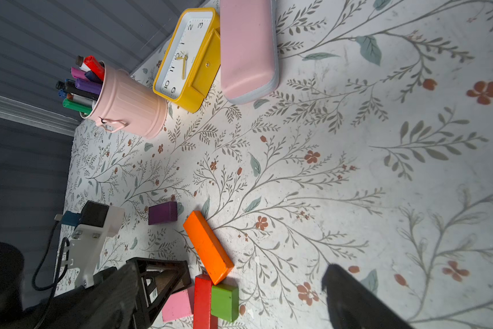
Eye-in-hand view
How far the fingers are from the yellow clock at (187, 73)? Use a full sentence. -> Measured from the fingertips, the yellow clock at (187, 73) is 30.0 centimetres away.
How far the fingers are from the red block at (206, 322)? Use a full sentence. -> Measured from the fingertips, the red block at (206, 322) is 18.9 centimetres away.
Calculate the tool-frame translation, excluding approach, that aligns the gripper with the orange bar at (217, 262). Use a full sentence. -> The in-plane displacement from the gripper axis to the orange bar at (217, 262) amounts to 2.0 centimetres left and 11.9 centimetres down.
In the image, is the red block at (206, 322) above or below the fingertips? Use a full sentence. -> The red block at (206, 322) appears below the fingertips in the image.
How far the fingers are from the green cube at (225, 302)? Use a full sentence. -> Measured from the fingertips, the green cube at (225, 302) is 15.9 centimetres away.
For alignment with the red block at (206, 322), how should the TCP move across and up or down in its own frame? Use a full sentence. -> To center the red block at (206, 322) on the tool axis, the gripper moves 3.3 centimetres left and 17.4 centimetres down.
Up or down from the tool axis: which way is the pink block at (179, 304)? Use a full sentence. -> To aim directly at the pink block at (179, 304), the end effector must shift, in its own frame, down.
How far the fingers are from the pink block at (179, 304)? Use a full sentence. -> Measured from the fingertips, the pink block at (179, 304) is 21.8 centimetres away.
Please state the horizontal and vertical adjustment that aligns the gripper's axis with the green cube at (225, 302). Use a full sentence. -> To line the gripper up with the green cube at (225, 302) in its own frame, it should move 1.0 centimetres left and 14.3 centimetres down.
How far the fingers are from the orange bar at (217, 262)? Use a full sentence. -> Measured from the fingertips, the orange bar at (217, 262) is 15.6 centimetres away.
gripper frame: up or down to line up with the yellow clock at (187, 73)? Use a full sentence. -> In the gripper's own frame, pointing straight at the yellow clock at (187, 73) requires the gripper to move up.
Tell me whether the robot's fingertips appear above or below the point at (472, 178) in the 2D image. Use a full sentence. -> In the 2D image, the robot's fingertips are below the point at (472, 178).
